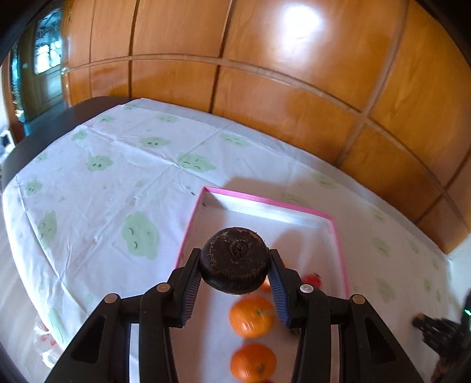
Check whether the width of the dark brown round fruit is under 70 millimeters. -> yes
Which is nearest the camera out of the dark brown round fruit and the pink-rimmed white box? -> the dark brown round fruit
